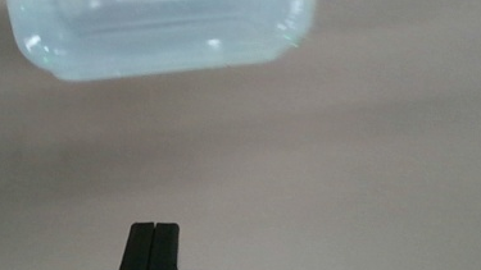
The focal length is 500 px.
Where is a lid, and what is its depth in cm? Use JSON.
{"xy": [89, 26], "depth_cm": 15.0}
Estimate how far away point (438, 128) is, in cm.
32.4
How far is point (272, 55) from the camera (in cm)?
16.2
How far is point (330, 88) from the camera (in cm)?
30.9
